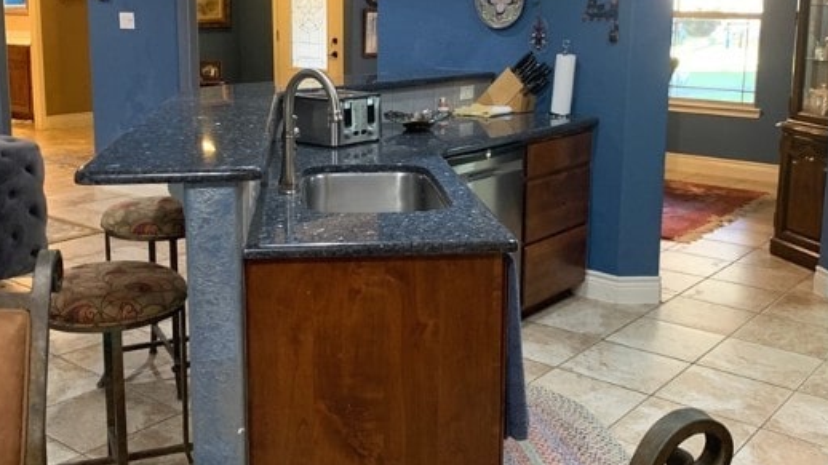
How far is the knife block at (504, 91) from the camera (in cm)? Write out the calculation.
Edge pixels: (476, 106), (512, 70)
Actual size ≈ 26.4 cm
Apparent size = √((512 − 476)² + (106 − 70)²) = 51 px
Focal length ≈ 860 px
Depth = focal length × actual size ÷ apparent size = 860 × 26.4 ÷ 51 = 445.2 cm
